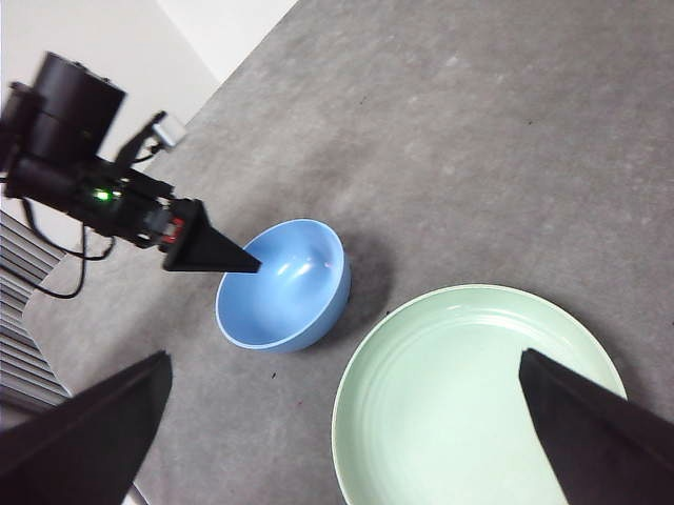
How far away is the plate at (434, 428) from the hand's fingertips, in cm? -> 25
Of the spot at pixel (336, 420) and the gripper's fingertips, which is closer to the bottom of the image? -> the spot at pixel (336, 420)
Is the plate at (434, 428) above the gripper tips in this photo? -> no
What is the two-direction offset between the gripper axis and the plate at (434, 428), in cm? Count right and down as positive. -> [6, 17]
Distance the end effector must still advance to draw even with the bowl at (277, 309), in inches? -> 12
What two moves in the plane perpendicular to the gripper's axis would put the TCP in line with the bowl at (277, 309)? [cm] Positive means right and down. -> [-7, 15]
